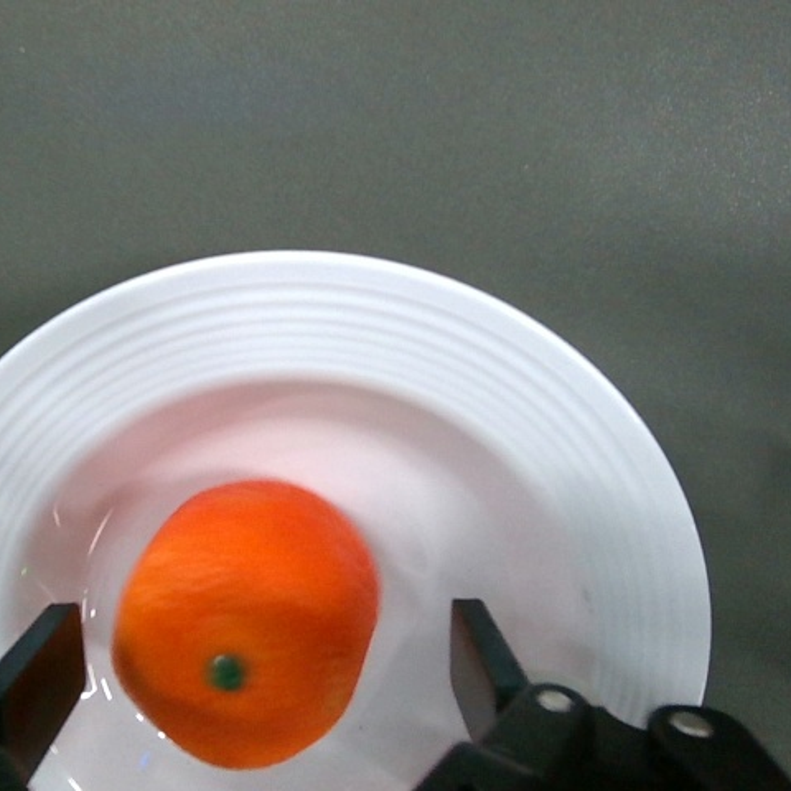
1. A vertical line starts at the photo's centre and slides sideways. To reach a side edge without ever crossing the orange at x=248, y=608, which way should it slide, right or left?
right
2. Suppose the planner flips the frame vertically. Which side, left or right, holds the orange at x=248, y=608?
left
